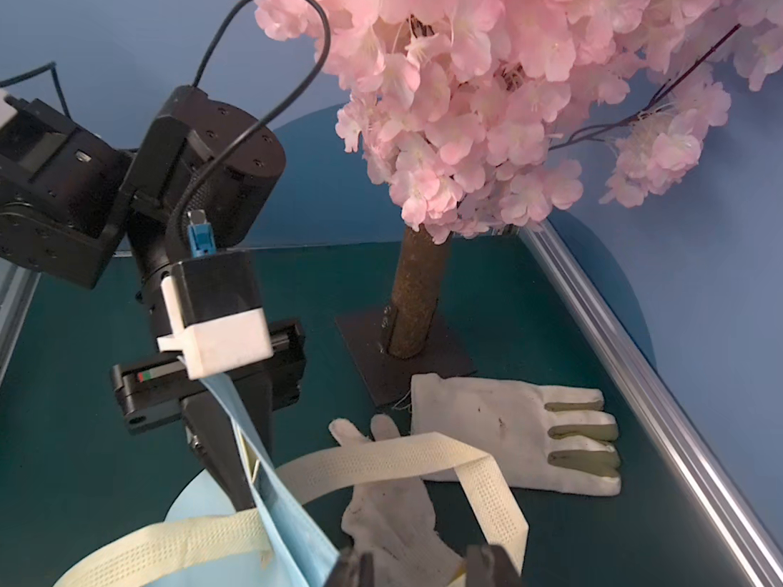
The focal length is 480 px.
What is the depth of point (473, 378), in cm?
64.0
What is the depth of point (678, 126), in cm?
35.8
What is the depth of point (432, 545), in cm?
47.3
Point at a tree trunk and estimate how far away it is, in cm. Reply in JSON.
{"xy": [422, 262], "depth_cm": 52.2}
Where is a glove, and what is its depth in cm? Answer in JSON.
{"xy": [541, 429], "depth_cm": 58.3}
